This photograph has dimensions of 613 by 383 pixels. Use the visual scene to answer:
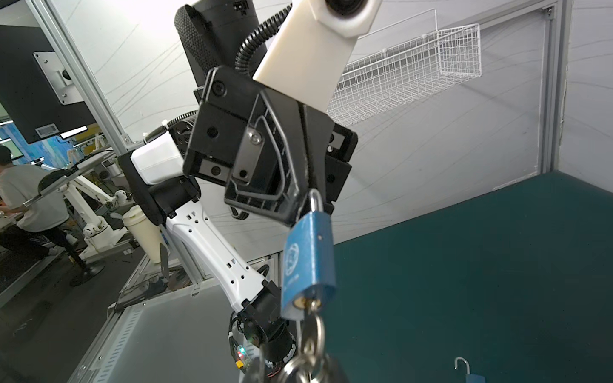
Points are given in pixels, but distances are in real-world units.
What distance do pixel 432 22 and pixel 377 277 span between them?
0.540 metres

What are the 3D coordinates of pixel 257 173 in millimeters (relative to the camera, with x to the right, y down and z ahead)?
(-28, -9, 163)

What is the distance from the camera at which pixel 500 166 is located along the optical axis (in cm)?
80.6

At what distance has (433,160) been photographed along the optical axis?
781 millimetres

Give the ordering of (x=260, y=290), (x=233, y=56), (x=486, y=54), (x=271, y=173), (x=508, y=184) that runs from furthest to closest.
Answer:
1. (x=508, y=184)
2. (x=486, y=54)
3. (x=260, y=290)
4. (x=233, y=56)
5. (x=271, y=173)

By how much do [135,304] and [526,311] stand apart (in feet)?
3.127

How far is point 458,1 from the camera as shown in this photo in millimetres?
654

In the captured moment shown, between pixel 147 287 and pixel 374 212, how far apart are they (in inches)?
28.98

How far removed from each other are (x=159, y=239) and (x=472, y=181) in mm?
982

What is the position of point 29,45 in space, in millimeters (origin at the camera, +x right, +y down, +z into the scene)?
(-635, -310, 646)

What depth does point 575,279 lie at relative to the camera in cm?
50.7

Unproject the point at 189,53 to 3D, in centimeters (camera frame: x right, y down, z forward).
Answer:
(-9.9, -10.9, 24.6)

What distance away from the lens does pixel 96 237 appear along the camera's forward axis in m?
1.185

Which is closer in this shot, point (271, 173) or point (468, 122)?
point (271, 173)

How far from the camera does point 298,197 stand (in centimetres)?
10.7

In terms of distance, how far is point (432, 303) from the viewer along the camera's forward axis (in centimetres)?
54.7

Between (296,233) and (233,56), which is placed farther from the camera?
(233,56)

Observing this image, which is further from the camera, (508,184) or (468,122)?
(508,184)

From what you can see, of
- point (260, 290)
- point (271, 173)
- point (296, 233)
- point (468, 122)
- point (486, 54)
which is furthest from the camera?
point (468, 122)

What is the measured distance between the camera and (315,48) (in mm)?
164

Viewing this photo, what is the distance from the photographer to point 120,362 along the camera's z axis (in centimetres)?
64.2

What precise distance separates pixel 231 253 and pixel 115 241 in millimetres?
1038

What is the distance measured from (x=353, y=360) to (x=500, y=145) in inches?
25.42
